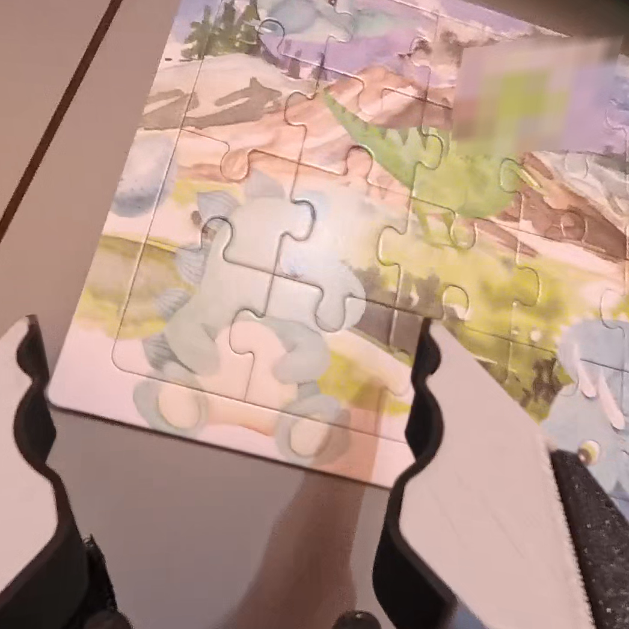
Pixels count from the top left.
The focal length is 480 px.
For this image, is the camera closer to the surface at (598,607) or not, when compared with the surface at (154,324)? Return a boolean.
true
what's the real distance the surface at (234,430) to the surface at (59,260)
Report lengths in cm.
8.0
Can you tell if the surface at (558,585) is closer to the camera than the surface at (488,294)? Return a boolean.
true
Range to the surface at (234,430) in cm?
15.0
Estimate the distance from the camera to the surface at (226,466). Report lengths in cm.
14.5
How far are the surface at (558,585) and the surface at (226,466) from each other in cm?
9.9
